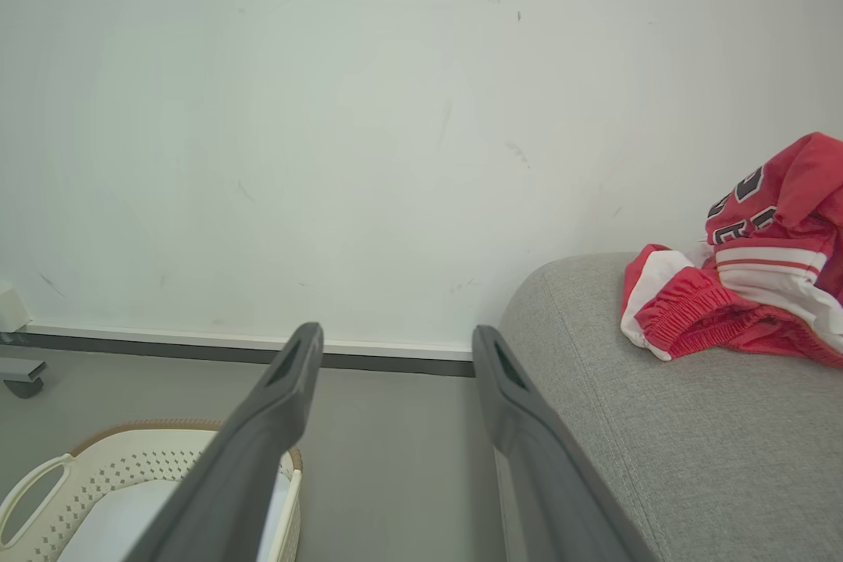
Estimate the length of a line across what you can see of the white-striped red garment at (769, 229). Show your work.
Actual span: about 14.1 cm
Endpoints: (761, 353), (775, 155)
Span in the image = sqrt((775 - 761)^2 + (353 - 155)^2) = 198 px
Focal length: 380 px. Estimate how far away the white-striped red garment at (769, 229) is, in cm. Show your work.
Distance = focal length * actual span / span in the image = 380 * 14.1 / 198 = 27.1 cm
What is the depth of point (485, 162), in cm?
54.8
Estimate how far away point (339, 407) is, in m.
0.709
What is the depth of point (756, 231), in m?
0.267
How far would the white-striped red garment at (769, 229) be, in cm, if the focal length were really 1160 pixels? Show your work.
Distance = focal length * actual span / span in the image = 1160 * 14.1 / 198 = 82.6 cm
